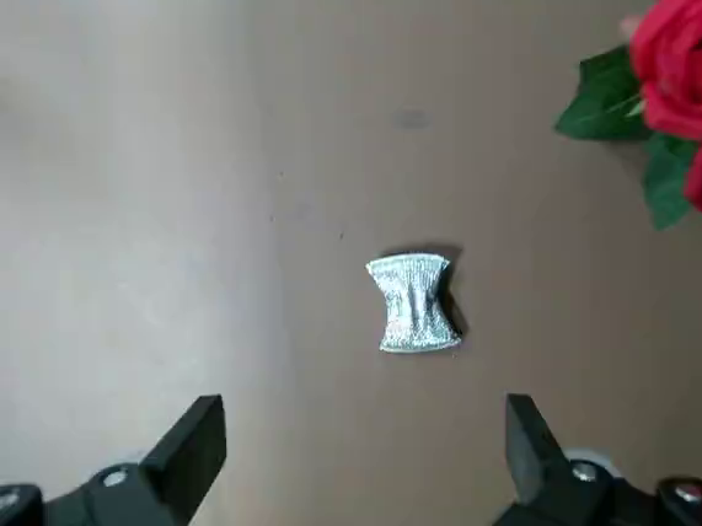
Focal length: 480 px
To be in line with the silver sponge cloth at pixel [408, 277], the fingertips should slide 23 mm right.
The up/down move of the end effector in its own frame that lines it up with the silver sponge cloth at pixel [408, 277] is 40 mm down.
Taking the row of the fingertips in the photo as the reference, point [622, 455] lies below it.
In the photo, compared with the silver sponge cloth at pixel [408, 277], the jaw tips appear lower.
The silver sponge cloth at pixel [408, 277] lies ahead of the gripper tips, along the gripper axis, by 383 mm.
